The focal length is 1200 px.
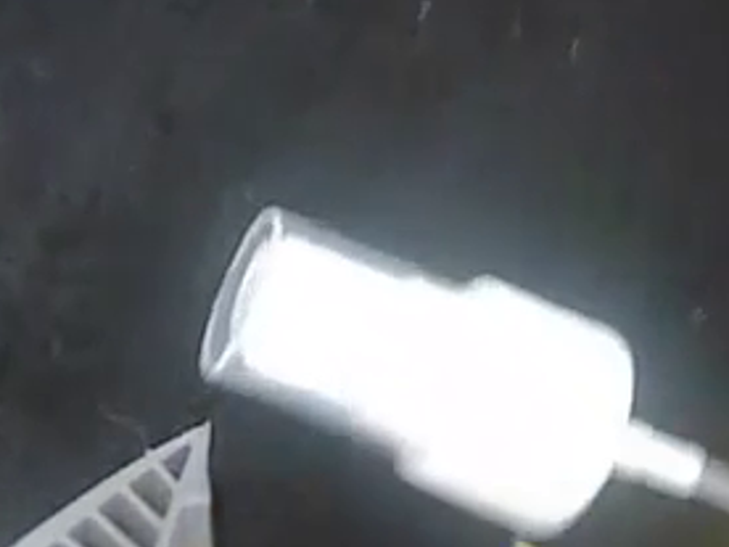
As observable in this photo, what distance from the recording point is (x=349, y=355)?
122mm

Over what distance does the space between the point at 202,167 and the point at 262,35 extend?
0.016 meters

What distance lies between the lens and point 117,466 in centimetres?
14.0

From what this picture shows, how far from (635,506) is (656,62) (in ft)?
0.180

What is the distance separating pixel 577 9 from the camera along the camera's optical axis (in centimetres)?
12.7

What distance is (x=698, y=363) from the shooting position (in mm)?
143

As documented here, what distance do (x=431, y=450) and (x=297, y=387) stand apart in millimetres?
16

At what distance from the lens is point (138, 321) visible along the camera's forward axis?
0.440 feet

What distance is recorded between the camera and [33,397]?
0.448 feet

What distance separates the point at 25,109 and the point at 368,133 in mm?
36

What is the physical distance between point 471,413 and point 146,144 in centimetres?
4.4

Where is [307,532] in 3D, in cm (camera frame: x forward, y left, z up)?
(14.5, 0.7, -3.1)

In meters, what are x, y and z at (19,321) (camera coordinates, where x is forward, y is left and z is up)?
(0.133, 0.038, -0.005)

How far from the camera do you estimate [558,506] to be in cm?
12.7

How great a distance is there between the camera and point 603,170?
13.4cm

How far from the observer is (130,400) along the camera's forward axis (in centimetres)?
13.7

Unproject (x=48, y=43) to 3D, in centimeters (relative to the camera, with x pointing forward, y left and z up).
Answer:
(12.3, 3.2, 2.3)
